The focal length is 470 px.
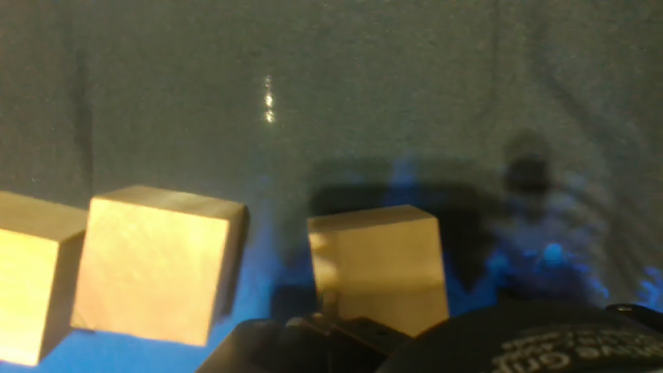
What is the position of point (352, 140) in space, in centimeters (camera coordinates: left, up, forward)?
(-0.8, 2.8, 26.9)

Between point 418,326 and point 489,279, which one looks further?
point 489,279

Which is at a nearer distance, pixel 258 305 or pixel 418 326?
pixel 418 326

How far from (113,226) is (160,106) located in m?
0.08

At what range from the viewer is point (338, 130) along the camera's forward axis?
0.878 feet

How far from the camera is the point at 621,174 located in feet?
0.94

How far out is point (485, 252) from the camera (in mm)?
281

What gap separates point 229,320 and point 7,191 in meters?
0.14

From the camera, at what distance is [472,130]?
27.5cm

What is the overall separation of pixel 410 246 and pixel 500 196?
0.09m

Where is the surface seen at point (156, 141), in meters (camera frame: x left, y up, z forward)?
(0.100, 0.026, 0.259)

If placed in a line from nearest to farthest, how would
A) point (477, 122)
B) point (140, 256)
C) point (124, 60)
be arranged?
point (140, 256) < point (124, 60) < point (477, 122)

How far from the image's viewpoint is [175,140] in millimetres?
260

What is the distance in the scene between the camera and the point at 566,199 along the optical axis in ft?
0.93

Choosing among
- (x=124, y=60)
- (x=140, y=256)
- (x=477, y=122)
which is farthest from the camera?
(x=477, y=122)

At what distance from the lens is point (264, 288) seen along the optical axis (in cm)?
27.0

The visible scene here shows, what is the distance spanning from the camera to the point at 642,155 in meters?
0.29

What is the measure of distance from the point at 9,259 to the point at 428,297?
184 mm

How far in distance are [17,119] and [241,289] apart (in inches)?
5.96

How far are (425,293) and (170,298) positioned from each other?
0.12 metres

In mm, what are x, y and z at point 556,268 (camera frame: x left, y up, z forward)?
(-133, -49, 285)

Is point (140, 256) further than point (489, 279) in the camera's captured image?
No

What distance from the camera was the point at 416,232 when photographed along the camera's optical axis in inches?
8.55
